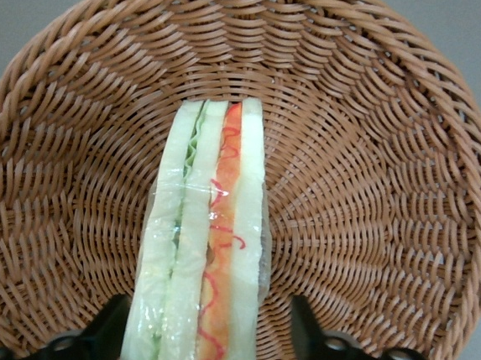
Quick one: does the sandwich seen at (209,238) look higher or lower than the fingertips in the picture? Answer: Higher.
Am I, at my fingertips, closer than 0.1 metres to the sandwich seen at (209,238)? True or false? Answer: True.
